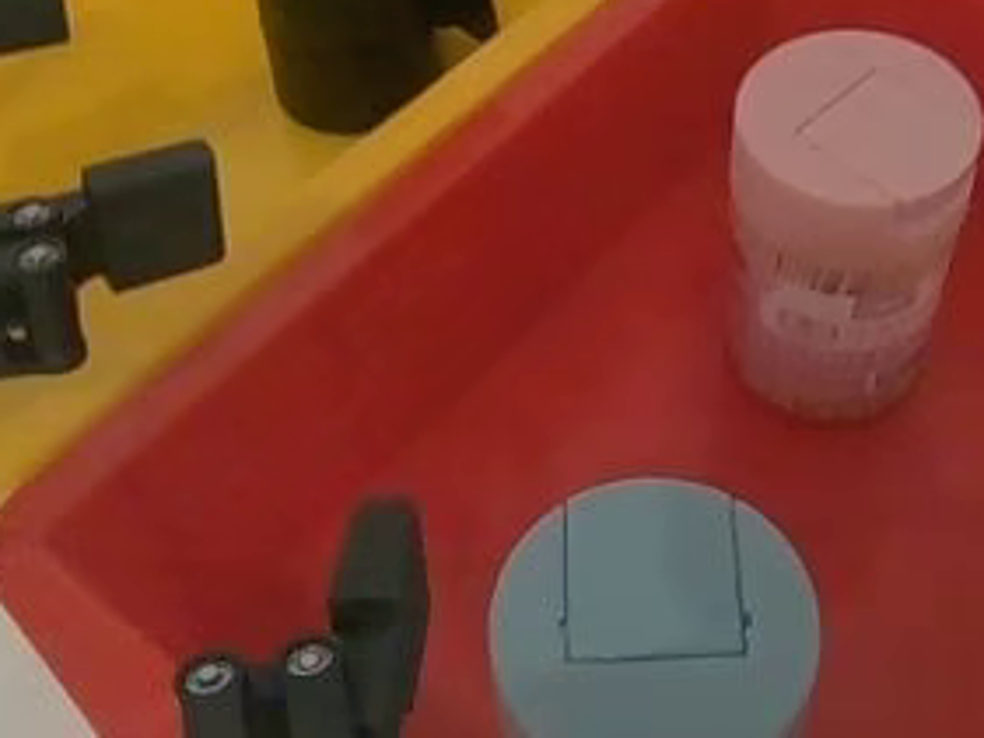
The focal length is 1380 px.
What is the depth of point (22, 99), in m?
0.389
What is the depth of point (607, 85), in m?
0.313
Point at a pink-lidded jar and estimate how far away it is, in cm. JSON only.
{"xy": [856, 145], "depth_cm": 26.9}
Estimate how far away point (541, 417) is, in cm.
32.4
